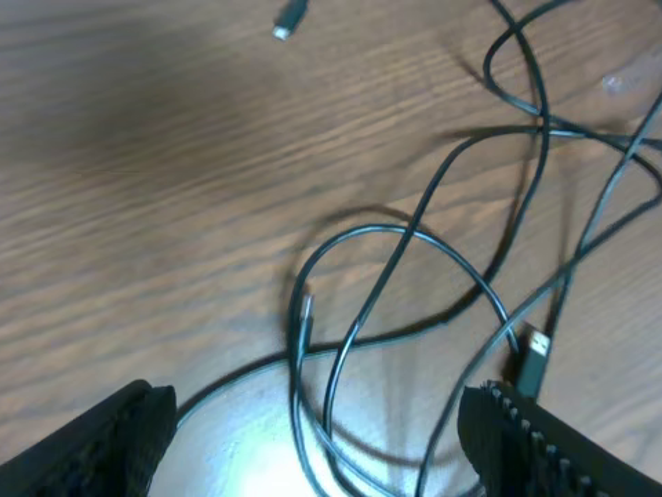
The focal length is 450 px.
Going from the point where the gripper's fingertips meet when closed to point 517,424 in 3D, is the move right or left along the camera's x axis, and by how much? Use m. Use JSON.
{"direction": "right", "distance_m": 0.036}

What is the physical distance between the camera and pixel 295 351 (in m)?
0.252

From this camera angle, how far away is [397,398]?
269mm

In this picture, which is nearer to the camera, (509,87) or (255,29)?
(255,29)

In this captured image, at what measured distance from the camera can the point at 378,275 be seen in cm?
27.3

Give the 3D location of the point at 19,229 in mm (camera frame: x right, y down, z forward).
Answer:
(-164, -10, 229)

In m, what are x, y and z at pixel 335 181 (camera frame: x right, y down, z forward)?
(0.003, -0.041, 0.273)

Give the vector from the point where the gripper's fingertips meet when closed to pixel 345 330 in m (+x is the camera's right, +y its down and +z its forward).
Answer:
(0.012, 0.015, 0.170)

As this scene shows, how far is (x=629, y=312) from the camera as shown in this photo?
314 millimetres

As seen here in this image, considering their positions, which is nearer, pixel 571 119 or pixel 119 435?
pixel 119 435

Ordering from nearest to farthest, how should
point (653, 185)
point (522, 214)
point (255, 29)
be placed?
point (255, 29) < point (522, 214) < point (653, 185)

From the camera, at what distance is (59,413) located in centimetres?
22.6

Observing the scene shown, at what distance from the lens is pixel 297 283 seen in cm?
25.7

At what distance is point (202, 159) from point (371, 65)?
0.405ft

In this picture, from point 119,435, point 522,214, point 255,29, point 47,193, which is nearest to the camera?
point 119,435

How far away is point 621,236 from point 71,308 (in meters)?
0.355

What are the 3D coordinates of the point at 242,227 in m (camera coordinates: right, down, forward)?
(-0.051, -0.012, 0.257)

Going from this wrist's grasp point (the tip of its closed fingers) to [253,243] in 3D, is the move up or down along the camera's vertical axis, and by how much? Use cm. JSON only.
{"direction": "up", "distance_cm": 3.7}

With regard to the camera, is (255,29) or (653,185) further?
(653,185)

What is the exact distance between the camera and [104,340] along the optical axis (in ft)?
0.767

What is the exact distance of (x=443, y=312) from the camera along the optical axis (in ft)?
0.923

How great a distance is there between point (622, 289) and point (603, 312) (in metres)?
0.023

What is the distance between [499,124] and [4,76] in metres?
0.298

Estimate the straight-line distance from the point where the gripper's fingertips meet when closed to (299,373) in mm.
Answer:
159

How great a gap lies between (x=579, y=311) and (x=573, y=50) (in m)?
0.186

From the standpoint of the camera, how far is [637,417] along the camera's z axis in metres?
0.307

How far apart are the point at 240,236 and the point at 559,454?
0.211m
